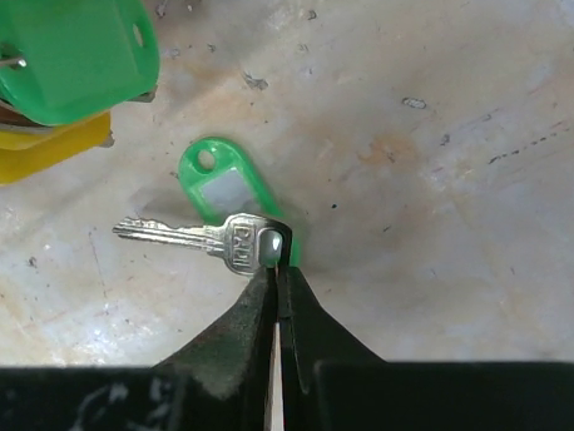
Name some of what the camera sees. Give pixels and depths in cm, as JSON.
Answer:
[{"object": "silver key", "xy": [192, 234], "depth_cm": 15.0}, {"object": "marbled table", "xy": [494, 92], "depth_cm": 12.5}]

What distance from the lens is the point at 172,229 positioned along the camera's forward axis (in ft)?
0.500

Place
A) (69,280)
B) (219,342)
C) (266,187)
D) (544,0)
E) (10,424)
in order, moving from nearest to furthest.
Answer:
1. (10,424)
2. (219,342)
3. (544,0)
4. (266,187)
5. (69,280)

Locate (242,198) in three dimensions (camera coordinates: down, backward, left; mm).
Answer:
(-5, -146, 13)

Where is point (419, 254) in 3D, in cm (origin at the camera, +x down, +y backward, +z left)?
(1.2, -14.6, -3.9)

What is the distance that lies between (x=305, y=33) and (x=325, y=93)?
1.6 cm

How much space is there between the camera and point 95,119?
117mm

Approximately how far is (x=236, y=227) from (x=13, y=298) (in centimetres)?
9.4

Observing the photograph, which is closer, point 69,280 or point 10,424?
point 10,424

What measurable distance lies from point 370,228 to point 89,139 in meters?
0.080

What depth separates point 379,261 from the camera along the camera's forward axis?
0.489 feet

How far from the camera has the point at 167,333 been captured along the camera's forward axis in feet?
0.567

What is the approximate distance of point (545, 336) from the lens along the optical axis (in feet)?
0.493

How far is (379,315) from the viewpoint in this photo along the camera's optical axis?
15.6 centimetres

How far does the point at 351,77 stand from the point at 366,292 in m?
0.066

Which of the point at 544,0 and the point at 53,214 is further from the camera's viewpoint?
the point at 53,214

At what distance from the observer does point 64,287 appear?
172 mm

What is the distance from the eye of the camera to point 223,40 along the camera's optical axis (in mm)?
130
